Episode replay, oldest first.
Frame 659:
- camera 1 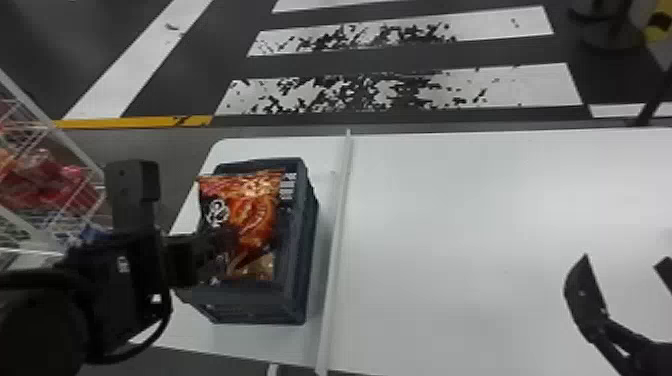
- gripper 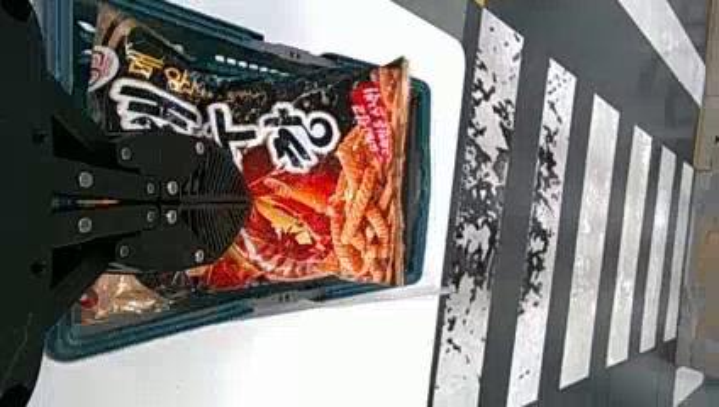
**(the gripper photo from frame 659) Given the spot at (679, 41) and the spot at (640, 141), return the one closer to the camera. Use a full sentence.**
Between the spot at (679, 41) and the spot at (640, 141), the one that comes first in depth is the spot at (640, 141).

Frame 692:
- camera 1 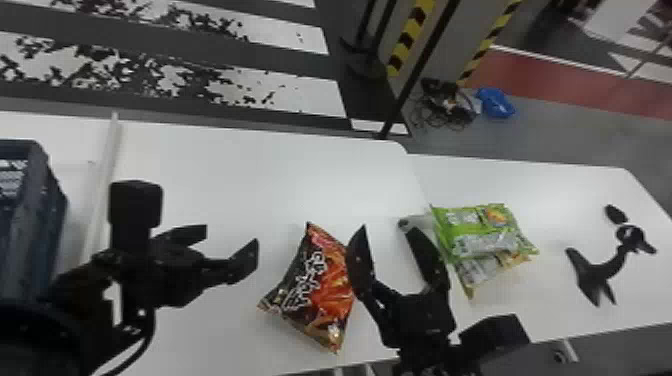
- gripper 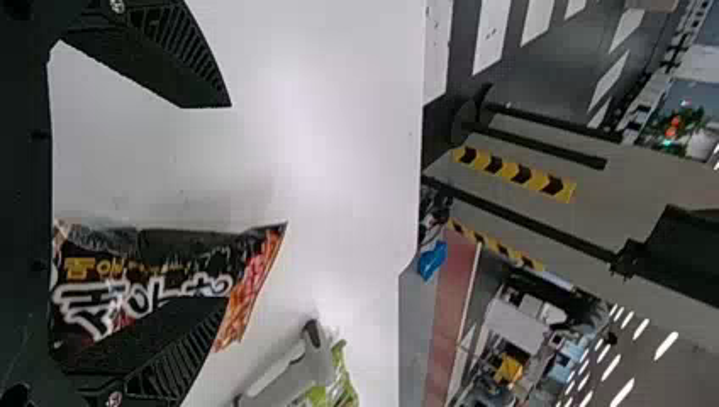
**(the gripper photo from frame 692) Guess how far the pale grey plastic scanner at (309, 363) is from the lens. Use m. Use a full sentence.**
Relative to the camera, the pale grey plastic scanner at (309, 363) sits at a depth of 0.5m.

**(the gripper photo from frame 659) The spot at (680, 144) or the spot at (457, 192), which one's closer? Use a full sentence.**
Between the spot at (457, 192) and the spot at (680, 144), the one that comes first in depth is the spot at (457, 192).

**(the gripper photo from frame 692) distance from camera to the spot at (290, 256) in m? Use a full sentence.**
The distance from the camera to the spot at (290, 256) is 0.5m.

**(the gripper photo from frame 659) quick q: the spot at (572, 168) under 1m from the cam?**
Nope.

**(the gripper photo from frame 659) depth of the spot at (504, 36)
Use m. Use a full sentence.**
The distance between the lens and the spot at (504, 36) is 2.0m.

